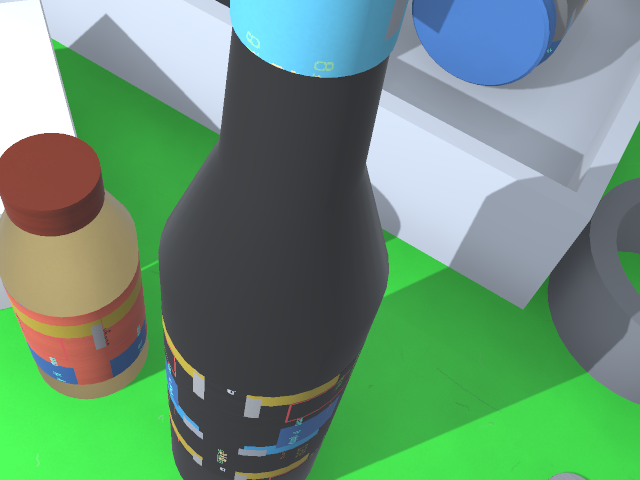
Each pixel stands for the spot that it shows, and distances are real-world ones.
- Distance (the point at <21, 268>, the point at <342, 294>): 11.7 centimeters
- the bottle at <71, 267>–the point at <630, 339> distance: 22.7 centimeters
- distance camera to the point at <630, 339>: 31.3 centimeters
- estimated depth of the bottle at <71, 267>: 23.2 centimeters
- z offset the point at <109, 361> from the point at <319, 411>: 6.5 centimeters
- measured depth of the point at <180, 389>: 21.8 centimeters
